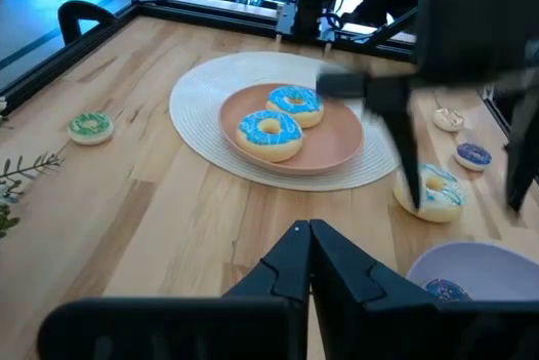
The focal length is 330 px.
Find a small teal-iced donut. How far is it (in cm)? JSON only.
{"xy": [293, 100], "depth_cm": 48.3}
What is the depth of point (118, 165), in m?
0.38
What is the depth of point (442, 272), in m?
0.32
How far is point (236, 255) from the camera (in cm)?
31.8
